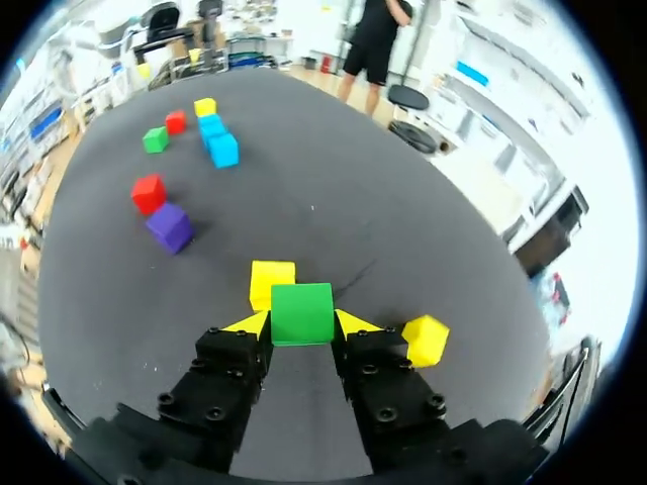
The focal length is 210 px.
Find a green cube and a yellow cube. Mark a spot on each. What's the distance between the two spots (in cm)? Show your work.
Green cube: pixel (301, 315), depth ≈ 9.3 cm
Yellow cube: pixel (268, 273), depth ≈ 14.3 cm
Gap in the image plane ≈ 2.7 cm
Depth gap = 14.3 − 9.3 = 5.0 cm
Distance = √(gap in the image plane² + depth gap²) = √(2.7² + 5.0²) = 5.7 cm
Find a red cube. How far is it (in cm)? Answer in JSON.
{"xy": [149, 192], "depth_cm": 16.7}
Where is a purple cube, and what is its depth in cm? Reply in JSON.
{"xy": [169, 224], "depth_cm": 15.1}
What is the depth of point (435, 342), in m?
0.130
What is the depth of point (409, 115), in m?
1.202
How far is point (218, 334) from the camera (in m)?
0.073
